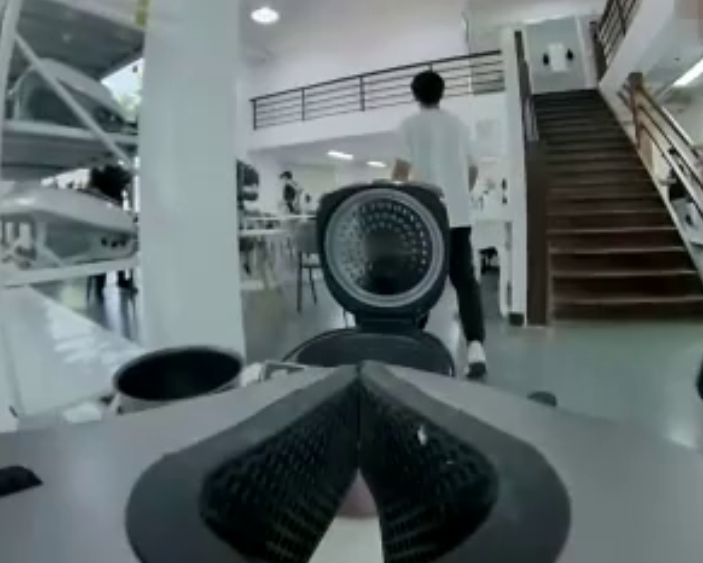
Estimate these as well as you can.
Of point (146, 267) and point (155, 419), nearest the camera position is point (155, 419).
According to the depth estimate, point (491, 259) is 373.2 cm from the camera.
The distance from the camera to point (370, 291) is 72.3 cm.
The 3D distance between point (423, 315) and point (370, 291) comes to 11.2 cm.
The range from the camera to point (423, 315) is 69.7 cm.
